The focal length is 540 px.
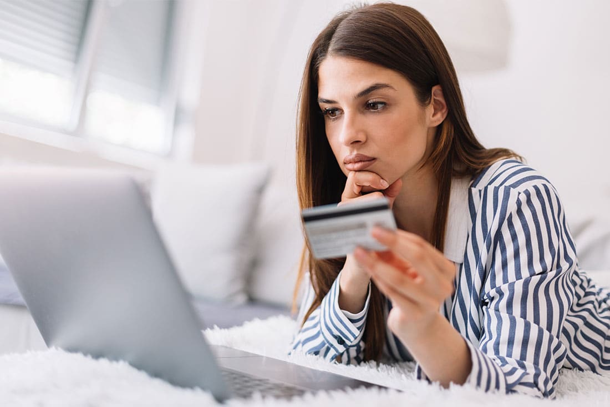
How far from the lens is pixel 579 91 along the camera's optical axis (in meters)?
1.63

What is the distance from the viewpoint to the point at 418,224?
1.11 m

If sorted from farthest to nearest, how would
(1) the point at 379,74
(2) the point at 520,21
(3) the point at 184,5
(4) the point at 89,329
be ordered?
(3) the point at 184,5, (2) the point at 520,21, (1) the point at 379,74, (4) the point at 89,329

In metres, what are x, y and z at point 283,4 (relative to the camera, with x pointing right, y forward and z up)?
(-0.12, 2.92, 1.07)

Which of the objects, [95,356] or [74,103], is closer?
[95,356]

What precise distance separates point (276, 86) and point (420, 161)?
1.95 meters

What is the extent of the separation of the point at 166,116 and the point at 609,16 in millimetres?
2244

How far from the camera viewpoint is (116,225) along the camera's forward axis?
0.52 meters

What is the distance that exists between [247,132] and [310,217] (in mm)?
2693

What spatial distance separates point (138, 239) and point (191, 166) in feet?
5.34

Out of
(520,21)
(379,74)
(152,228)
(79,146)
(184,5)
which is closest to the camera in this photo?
(152,228)

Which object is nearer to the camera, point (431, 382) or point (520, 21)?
point (431, 382)

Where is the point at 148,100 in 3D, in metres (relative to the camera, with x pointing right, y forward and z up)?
(-0.89, 3.09, 0.59)

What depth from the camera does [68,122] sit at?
2709mm

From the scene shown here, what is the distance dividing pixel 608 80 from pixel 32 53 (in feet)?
7.92

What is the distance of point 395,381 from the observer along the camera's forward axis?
0.70m

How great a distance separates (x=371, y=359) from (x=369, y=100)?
19.6 inches

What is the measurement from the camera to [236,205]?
1869mm

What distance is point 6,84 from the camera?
2.45 metres

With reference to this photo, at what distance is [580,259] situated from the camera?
4.48 feet

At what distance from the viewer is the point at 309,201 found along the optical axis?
1.16 meters

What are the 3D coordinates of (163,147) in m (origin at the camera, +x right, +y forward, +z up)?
(-0.81, 3.12, 0.32)

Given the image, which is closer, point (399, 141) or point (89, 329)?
point (89, 329)
